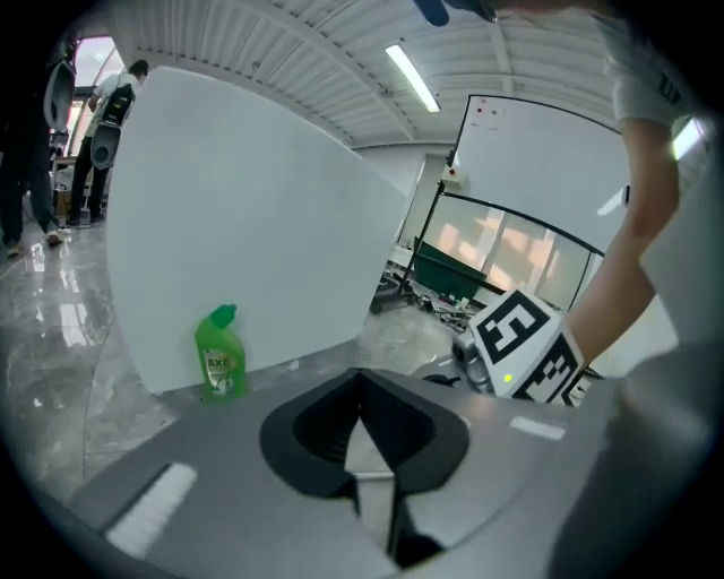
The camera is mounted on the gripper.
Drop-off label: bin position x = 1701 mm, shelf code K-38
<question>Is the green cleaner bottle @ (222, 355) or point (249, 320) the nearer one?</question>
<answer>The green cleaner bottle @ (222, 355)</answer>
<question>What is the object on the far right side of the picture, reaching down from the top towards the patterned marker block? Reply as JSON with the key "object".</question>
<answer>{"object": "a person's arm"}</answer>
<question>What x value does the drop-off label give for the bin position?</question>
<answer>1701 mm</answer>
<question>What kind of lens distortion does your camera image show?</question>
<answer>Strong fisheye distortion with dark corners</answer>
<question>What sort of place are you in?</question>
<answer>You asked about my surroundings: I am in an indoor workspace with a shiny tiled floor and a ribbed white ceiling.</answer>
